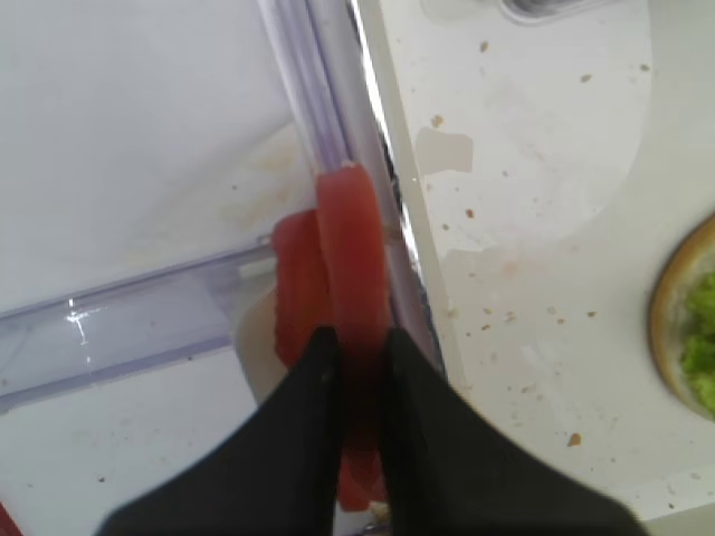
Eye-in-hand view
For this image, is the spot at pixel [411, 92] less than 0.3m away from the camera? Write 1 for yes and 0 for no. -> 1
The spot at pixel [344, 493] is how far from the camera? Roughly is fine. Tell me briefly. -> 0.12m.
How far off is the spot at pixel [190, 261] from whoever took this picture? Roughly is fine. Tell me briefly. -> Looks like 0.18m.
